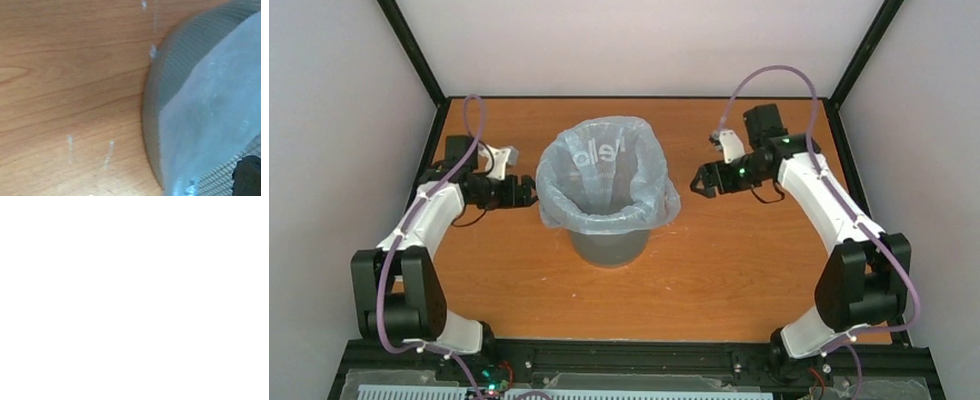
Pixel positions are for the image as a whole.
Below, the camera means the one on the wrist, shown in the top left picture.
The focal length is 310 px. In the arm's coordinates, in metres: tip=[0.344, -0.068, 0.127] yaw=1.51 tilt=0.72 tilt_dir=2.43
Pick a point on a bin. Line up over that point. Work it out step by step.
Bin: at (204, 38)
Spot straight below the gripper: (25, 138)
Offset right in the image ≈ 0.108 m
Offset up in the image ≈ 0.066 m
Image right, in the arm's axes = (cos(yaw), sin(yaw)) = (cos(1.51), sin(1.51)) = (0.061, 0.998)
Image up, in the arm's axes = (-sin(yaw), cos(yaw)) = (-0.998, 0.061)
Move = offset right * image right + offset up * image up = 0.108 * (0.061, 0.998) + 0.066 * (-0.998, 0.061) = (-0.059, 0.112) m
Goal = tip + move = (0.344, -0.068) + (-0.059, 0.112) = (0.285, 0.044) m
Distance to move = sqrt((-0.059)^2 + 0.112^2) = 0.127 m
Lined up already (within 0.02 m)? 0.127 >= 0.02, so no
